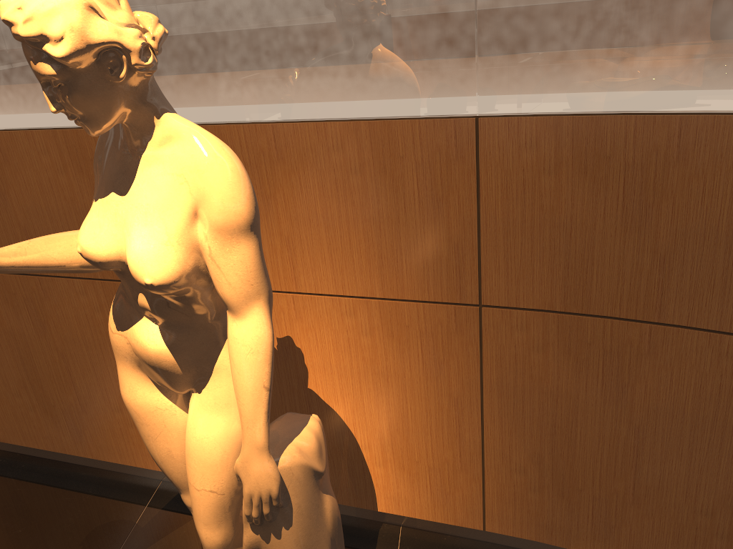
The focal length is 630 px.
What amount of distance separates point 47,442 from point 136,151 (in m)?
2.01

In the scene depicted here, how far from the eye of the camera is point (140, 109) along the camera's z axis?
1.07 m

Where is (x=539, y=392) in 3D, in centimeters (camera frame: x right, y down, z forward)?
(49, 33, 179)

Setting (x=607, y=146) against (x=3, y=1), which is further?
(x=607, y=146)

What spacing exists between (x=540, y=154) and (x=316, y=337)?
0.87 metres

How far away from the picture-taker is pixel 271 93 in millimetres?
1688

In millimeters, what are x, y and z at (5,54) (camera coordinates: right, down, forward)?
(-1088, -663, 1913)

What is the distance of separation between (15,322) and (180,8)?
55.9 inches

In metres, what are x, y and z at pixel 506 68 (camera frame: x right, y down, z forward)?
(0.32, -0.48, 1.47)

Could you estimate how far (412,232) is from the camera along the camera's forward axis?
5.64 feet

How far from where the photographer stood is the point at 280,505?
1257 mm

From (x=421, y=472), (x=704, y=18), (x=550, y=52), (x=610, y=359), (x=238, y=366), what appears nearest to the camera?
(x=238, y=366)

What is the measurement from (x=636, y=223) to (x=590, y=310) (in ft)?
0.85

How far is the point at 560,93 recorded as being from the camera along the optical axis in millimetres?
1454

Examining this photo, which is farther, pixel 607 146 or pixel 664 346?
pixel 664 346

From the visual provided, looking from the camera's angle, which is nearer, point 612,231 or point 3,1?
point 3,1

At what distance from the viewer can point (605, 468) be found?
1810 mm

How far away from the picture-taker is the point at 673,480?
1727 millimetres

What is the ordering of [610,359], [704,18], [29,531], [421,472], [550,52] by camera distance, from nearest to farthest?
[704,18]
[550,52]
[610,359]
[421,472]
[29,531]

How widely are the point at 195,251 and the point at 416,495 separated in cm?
131

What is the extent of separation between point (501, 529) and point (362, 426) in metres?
0.56

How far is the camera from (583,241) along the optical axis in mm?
1569

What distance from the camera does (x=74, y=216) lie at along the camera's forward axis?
2088mm
